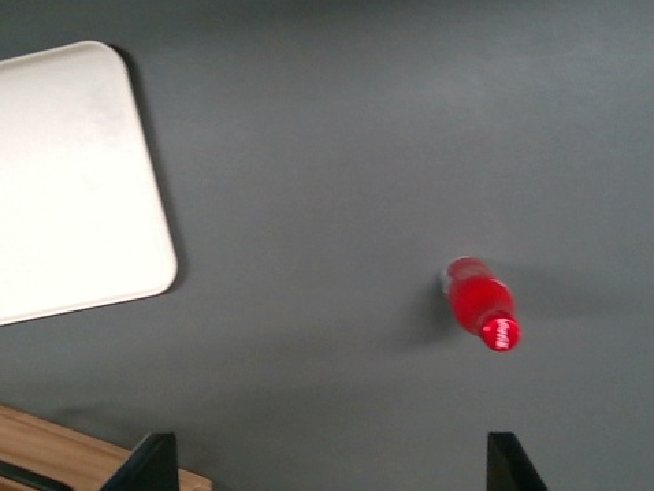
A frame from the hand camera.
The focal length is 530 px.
Camera-to-cabinet at (63, 450) range (mm)? Answer in a sentence.

The photo places the cabinet at (63, 450) at a depth of 599 mm.

i need the depth for the surface at (422, 75)
(in mm) Answer in a sentence.

Relative to the camera, the surface at (422, 75) sits at a depth of 537 mm.

Compute the depth of the surface at (396, 447) in camera coordinates. (in mm) Answer in a sentence.

The camera sees the surface at (396, 447) at a depth of 602 mm.

Checking: how far is the surface at (630, 490) from my camera right now (mm)? Answer in a sentence.

The distance from the camera to the surface at (630, 490) comes out to 583 mm.

how far is the cabinet at (63, 450) from the surface at (64, 253) in real life
(in mm) Answer in a sentence.

Going straight from the surface at (64, 253) to the cabinet at (63, 450) covers 221 mm.

